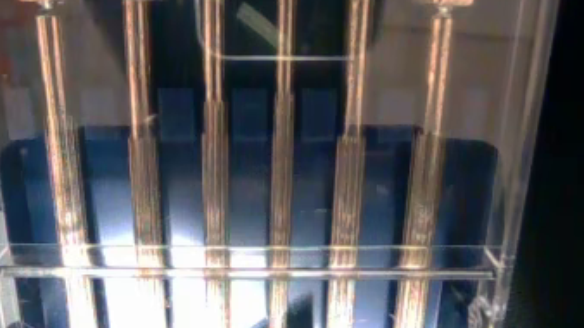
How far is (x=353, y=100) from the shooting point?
0.068 m

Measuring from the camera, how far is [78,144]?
66mm

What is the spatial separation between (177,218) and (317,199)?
1.8 centimetres

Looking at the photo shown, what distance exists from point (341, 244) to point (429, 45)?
0.087 feet

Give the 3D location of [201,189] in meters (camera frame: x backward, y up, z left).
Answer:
(-0.069, -0.003, 0.011)

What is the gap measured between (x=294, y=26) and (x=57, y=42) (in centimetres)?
2.7

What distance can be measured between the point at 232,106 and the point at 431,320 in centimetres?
3.9

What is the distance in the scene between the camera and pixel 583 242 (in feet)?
0.417

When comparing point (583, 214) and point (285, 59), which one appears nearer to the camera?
point (285, 59)

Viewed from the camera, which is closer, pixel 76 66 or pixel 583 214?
pixel 76 66

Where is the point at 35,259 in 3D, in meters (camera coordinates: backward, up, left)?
(-0.069, -0.012, 0.033)

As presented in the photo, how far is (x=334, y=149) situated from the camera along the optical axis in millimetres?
69

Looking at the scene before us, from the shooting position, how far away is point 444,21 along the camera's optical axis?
66 mm

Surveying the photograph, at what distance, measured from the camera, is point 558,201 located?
0.402 feet

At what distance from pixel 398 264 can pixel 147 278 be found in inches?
1.28

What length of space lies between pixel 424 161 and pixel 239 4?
2.9 centimetres

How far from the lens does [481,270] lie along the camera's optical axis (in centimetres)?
7.5

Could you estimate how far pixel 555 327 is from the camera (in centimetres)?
13.5

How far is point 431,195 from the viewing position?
72mm

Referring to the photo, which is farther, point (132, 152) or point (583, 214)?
point (583, 214)

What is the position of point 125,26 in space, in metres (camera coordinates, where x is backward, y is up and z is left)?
(-0.063, 0.016, 0.019)
